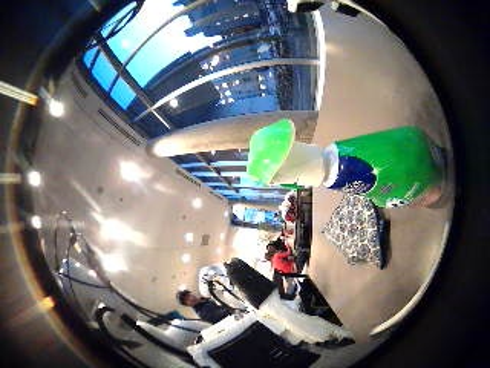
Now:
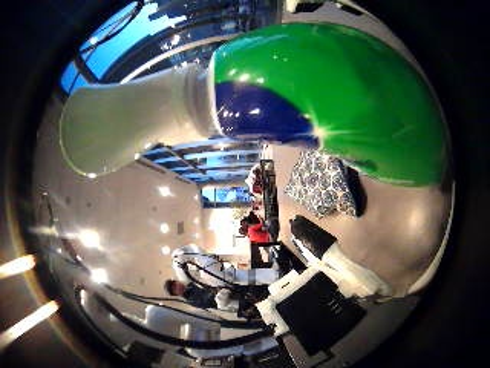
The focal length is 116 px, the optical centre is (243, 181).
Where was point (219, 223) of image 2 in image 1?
[244, 242]
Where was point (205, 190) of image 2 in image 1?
[236, 208]
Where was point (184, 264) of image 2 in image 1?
[210, 282]
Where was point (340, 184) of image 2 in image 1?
[374, 241]
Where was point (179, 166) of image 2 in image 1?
[215, 181]
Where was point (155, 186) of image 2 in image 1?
[188, 196]
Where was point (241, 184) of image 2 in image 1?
[272, 208]
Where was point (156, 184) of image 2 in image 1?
[190, 195]
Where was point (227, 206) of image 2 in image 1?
[254, 227]
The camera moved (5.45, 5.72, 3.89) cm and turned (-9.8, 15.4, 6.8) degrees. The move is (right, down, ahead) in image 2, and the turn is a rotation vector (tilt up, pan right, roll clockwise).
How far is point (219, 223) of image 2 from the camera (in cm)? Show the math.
Match in image 1: (244, 242)
Lens distortion: small
Without the rotation = (244, 242) rotated by (9.8, -15.4, -6.8) degrees = (219, 221)
Disparity in y = 221 − 223 = -2 px, too small to triangulate
Depth by eye ≈ 610.6 cm
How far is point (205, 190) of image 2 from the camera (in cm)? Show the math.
Match in image 1: (236, 208)
Lens distortion: small
Without the rotation = (236, 208) rotated by (9.8, -15.4, -6.8) degrees = (206, 191)
Disparity in x = 206 − 205 = 1 px, too small to triangulate
Depth by eye ≈ 652.4 cm
